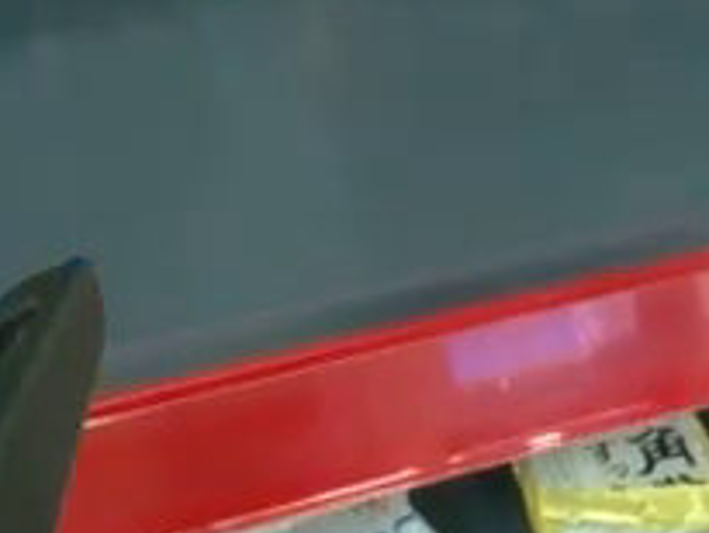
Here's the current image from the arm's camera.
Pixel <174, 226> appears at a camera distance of 28.7 cm.
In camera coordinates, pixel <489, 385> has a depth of 26.4 cm.
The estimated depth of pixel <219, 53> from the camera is 34.7 cm.
